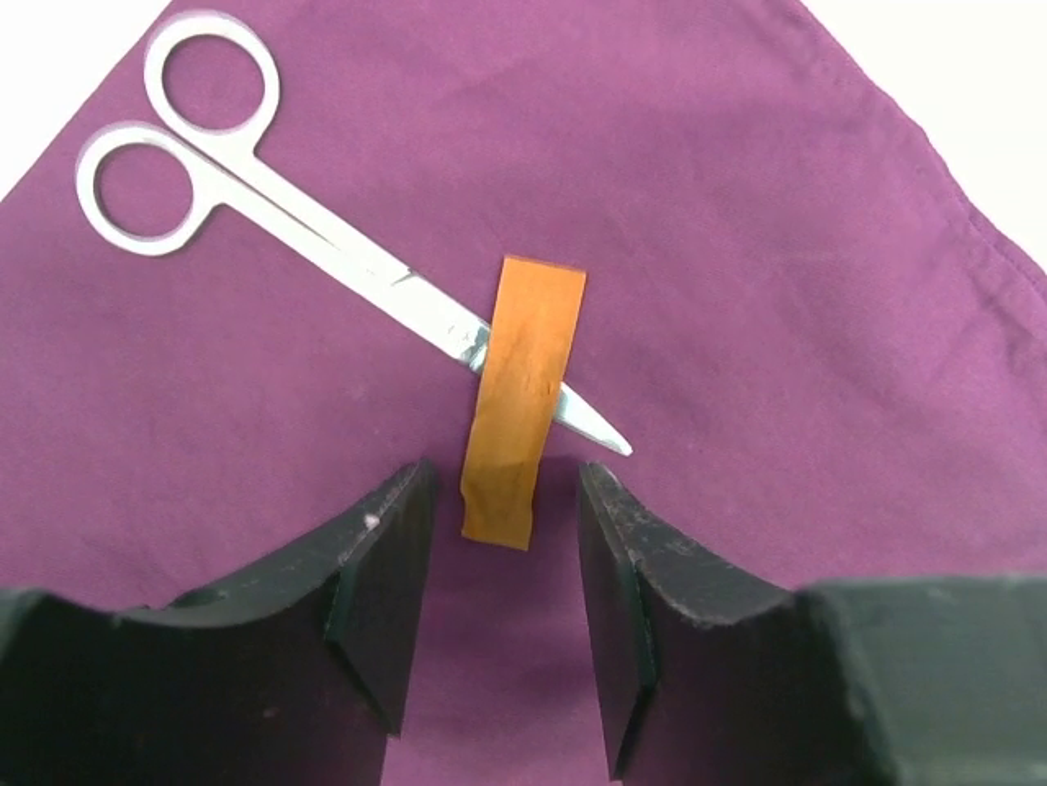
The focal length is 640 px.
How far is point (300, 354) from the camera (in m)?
0.148
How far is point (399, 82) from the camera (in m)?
0.142
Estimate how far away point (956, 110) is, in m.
0.150
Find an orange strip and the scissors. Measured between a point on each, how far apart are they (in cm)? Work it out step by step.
Orange strip: pixel (540, 295), depth ≈ 14.6 cm
Scissors: pixel (231, 176), depth ≈ 14.3 cm
Difference across the image ≈ 7.5 cm
Depth difference = 14.6 - 14.3 = 0.3 cm
Distance = √(difference across the image² + depth difference²) = √(7.5² + 0.3²) = 7.5 cm
